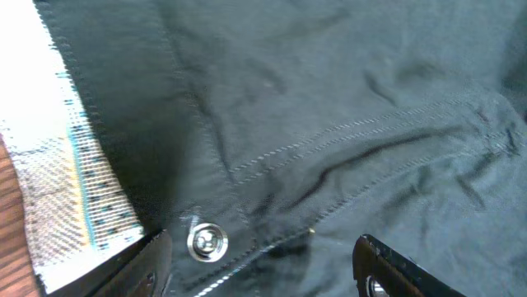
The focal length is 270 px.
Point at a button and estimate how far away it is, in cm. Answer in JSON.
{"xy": [207, 240], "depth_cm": 12.8}
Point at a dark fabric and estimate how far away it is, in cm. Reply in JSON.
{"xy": [295, 115], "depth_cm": 14.1}
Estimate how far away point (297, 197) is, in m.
0.145
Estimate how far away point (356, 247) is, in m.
0.094
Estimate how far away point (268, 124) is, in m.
0.136
